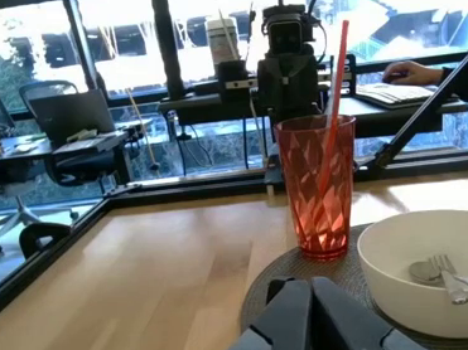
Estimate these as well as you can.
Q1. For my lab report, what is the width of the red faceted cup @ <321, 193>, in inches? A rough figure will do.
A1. Approximately 3in.

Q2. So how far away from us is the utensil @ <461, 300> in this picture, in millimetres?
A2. Estimated at 281mm.

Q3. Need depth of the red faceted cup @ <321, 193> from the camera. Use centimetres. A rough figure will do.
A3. Its depth is about 45cm.

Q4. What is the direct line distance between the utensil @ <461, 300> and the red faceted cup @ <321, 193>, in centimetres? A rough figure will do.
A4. 20cm

